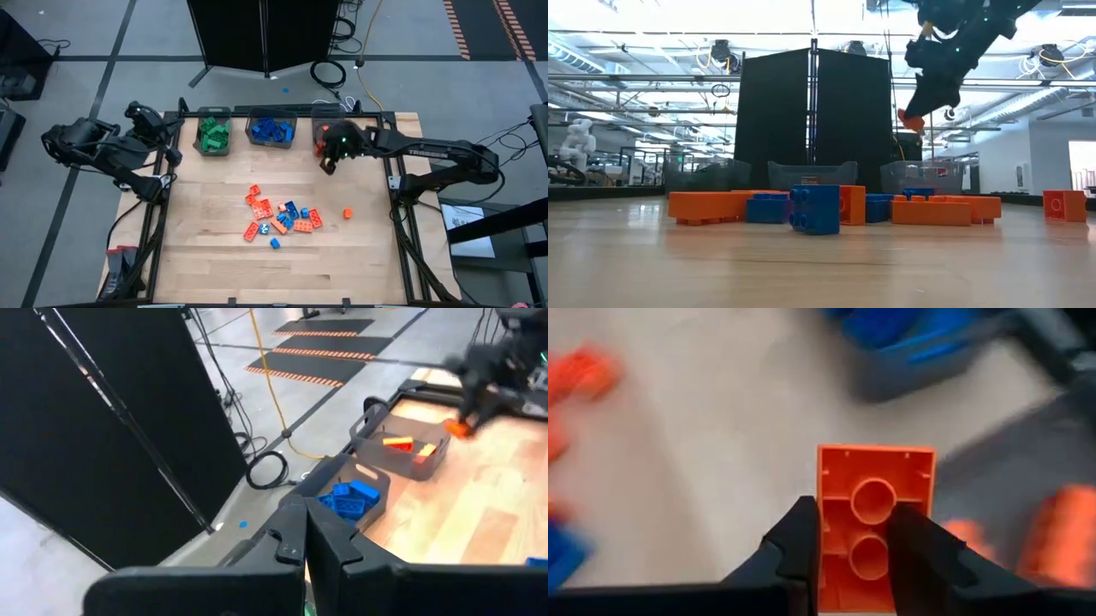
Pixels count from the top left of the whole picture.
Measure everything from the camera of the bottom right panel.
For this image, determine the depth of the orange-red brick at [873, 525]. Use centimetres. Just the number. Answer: 10.1
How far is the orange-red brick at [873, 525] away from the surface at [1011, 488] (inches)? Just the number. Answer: 8.4
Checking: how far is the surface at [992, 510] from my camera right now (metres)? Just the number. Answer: 0.265
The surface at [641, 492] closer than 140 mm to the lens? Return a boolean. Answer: False
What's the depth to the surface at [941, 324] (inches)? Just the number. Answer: 11.5
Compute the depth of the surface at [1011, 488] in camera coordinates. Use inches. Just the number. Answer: 10.7
